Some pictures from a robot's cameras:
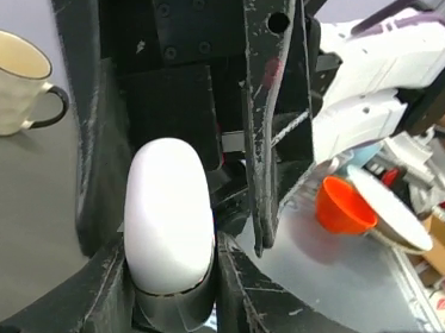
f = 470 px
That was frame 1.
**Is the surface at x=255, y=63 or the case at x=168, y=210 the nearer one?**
The case at x=168, y=210

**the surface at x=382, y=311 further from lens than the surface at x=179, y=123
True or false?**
True

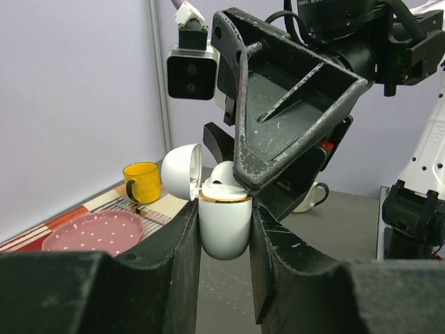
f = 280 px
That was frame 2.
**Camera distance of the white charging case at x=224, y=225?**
10.6 cm

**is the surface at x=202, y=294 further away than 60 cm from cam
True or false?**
False

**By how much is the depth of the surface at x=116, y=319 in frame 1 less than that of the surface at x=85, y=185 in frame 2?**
69.4 cm

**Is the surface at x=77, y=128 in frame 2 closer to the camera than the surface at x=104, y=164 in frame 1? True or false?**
False

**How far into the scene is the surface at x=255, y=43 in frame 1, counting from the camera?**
16.7 cm

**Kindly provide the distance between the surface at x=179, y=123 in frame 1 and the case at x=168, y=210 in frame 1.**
10.2 cm

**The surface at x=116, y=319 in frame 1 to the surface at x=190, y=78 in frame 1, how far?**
12.9 cm

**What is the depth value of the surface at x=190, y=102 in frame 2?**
95.7 cm

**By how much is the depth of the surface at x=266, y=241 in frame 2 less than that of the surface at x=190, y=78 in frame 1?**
11.4 cm

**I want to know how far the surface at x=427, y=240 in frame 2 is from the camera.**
41.4 cm

